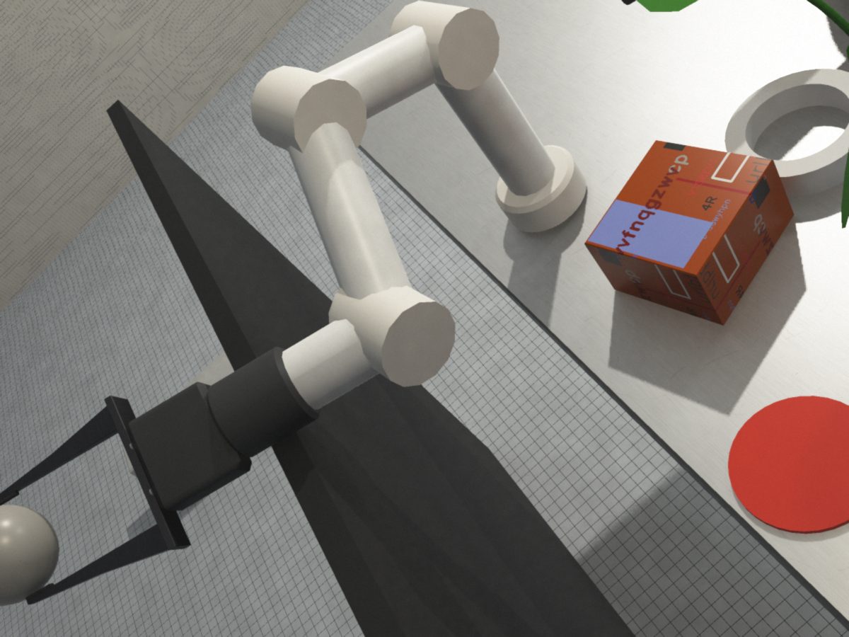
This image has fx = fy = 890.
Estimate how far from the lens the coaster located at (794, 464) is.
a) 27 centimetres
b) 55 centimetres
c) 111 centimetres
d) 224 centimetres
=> b
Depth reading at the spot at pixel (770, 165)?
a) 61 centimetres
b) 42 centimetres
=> a
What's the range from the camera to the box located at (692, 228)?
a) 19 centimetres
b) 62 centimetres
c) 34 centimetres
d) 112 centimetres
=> b
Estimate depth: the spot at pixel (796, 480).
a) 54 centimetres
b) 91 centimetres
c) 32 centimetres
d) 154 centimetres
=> a
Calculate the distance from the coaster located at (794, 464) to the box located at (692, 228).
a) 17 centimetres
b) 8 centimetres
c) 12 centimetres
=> a
